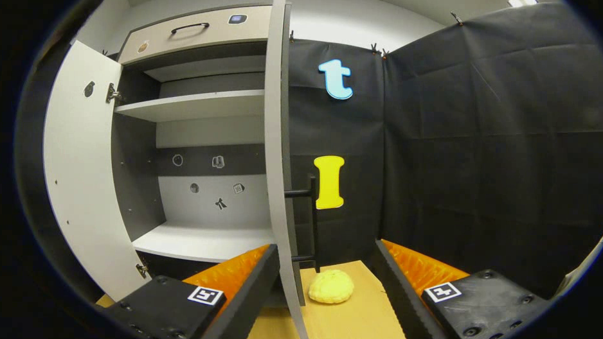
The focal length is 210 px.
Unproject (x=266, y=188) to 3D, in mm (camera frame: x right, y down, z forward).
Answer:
(-130, 81, 752)

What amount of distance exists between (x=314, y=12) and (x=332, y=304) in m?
1.825

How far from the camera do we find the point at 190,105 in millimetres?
464

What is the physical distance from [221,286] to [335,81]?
1.142 m

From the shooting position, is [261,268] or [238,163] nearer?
[261,268]

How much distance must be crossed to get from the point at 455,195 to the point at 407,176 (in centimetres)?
31.0

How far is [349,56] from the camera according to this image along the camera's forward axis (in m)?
1.041

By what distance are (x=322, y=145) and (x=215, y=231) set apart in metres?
0.689

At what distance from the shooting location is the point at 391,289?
0.094 m

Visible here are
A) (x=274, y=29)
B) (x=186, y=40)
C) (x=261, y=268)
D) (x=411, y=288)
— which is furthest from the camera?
(x=186, y=40)

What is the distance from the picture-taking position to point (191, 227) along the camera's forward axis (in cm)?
67.0

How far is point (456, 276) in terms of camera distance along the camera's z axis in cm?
7.2

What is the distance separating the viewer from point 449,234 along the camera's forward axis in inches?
27.84

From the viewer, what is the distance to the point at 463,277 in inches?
2.52

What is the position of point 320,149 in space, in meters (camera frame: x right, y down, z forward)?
(0.097, -0.117, 1.042)

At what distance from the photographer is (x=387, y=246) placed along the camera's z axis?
0.129 meters

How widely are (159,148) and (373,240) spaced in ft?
4.147

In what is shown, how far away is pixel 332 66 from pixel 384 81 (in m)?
0.355

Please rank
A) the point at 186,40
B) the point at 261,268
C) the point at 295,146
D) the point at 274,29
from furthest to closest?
the point at 295,146 → the point at 186,40 → the point at 274,29 → the point at 261,268

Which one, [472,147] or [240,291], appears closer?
[240,291]

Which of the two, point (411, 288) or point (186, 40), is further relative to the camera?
point (186, 40)

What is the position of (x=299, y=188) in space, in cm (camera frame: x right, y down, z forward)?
(-0.9, 11.0, 103.9)

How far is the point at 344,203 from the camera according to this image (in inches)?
43.21
